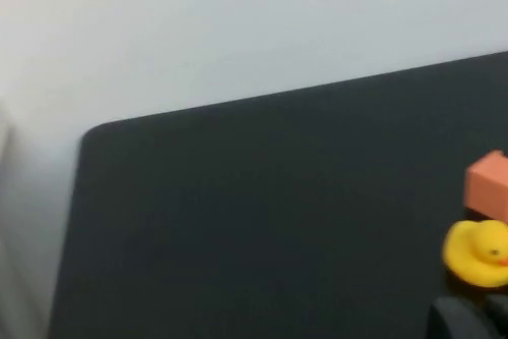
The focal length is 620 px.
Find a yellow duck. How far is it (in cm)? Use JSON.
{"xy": [485, 253], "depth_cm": 44.8}
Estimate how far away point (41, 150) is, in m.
0.793
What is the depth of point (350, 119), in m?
0.685
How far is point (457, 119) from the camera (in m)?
0.656
